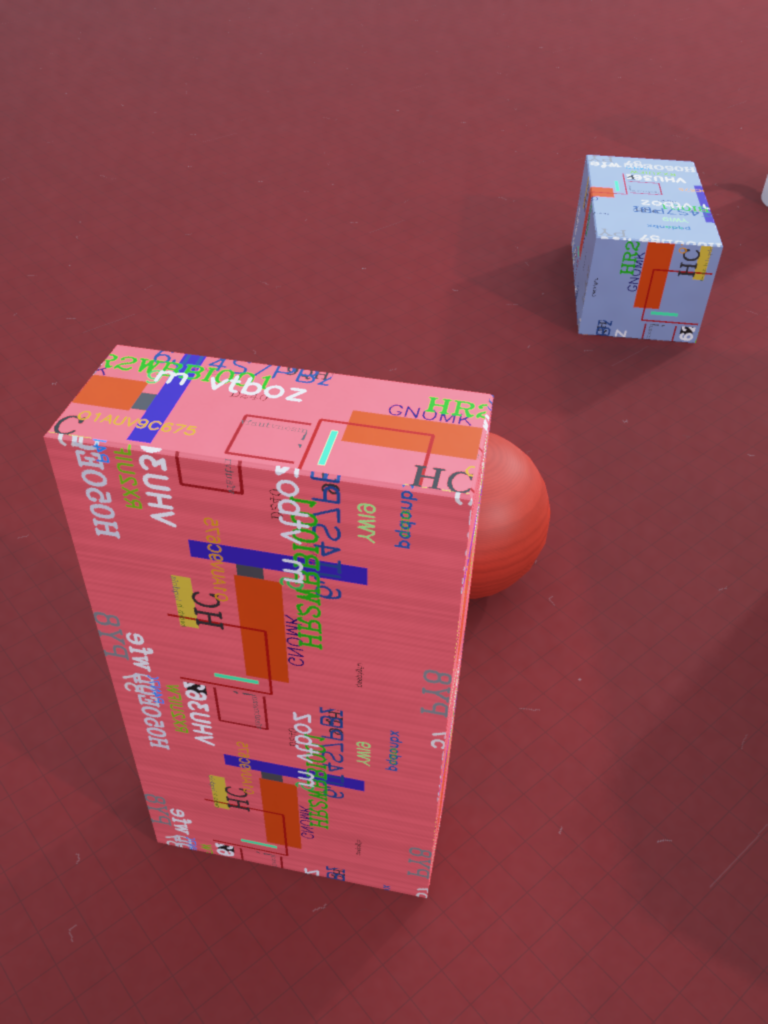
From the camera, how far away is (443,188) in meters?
0.713

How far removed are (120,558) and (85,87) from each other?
31.84 inches

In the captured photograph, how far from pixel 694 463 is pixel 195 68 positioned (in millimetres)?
713

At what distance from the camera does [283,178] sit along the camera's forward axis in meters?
0.721

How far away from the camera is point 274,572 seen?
20.6 cm

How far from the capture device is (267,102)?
0.852 meters

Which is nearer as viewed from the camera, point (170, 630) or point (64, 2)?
point (170, 630)

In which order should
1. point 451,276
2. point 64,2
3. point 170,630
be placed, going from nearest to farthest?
1. point 170,630
2. point 451,276
3. point 64,2

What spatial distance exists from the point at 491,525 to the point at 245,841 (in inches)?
5.59

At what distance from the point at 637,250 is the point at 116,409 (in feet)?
1.294

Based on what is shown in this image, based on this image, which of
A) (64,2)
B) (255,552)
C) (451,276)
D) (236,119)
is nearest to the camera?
(255,552)

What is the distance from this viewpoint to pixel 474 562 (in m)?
0.351

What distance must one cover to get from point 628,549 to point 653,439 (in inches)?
3.46

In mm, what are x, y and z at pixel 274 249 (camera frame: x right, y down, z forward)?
(-75, -180, 629)

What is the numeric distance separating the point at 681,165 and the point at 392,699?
493mm

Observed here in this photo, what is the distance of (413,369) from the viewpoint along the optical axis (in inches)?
20.55

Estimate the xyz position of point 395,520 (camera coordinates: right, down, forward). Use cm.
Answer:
(0.2, 0.2, 18.8)

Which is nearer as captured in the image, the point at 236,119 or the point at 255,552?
the point at 255,552

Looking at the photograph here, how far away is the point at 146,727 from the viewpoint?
0.259m

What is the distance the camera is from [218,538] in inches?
7.96

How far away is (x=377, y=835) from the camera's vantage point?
0.273m

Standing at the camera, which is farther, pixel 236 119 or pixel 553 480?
pixel 236 119

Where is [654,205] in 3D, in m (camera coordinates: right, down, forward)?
(0.161, -0.182, 0.546)
